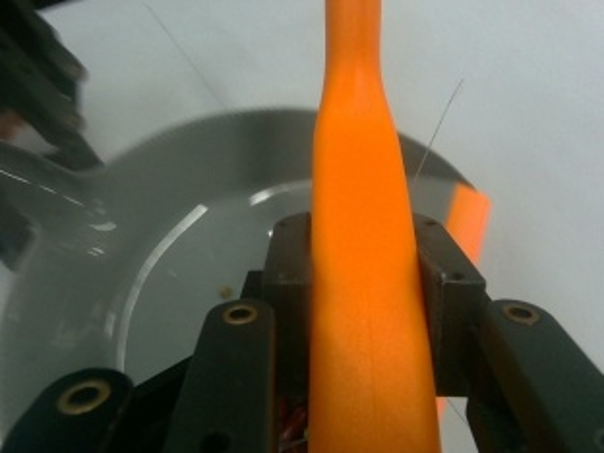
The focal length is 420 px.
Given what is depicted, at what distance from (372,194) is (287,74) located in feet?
0.625

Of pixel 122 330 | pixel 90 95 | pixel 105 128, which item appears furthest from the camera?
pixel 90 95

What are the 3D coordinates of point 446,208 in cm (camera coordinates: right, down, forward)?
(6.4, -0.8, 18.3)

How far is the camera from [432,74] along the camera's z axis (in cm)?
24.4

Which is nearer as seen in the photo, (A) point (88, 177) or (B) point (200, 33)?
(A) point (88, 177)

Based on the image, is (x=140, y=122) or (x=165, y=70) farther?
(x=165, y=70)

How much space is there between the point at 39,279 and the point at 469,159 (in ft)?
0.628

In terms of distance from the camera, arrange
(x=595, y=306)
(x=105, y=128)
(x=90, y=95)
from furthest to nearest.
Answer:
(x=90, y=95) → (x=105, y=128) → (x=595, y=306)

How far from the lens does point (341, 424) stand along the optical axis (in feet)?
0.225

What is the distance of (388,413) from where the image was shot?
69 millimetres

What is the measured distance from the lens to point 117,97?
26.8cm

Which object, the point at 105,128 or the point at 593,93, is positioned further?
the point at 105,128

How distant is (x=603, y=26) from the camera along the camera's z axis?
0.253 metres

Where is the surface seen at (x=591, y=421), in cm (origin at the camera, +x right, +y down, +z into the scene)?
(3.3, 2.2, 4.7)

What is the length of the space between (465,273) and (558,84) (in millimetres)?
208

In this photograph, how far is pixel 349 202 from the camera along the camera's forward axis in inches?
3.70

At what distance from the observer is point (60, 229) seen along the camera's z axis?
167 millimetres

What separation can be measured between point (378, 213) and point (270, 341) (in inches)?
1.58

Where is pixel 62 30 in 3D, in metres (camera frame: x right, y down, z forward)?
(-0.181, -0.149, 0.322)

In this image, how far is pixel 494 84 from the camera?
23.4cm

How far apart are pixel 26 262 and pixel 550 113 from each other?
9.80 inches

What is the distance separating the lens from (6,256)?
15.1cm

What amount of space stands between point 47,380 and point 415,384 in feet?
0.429
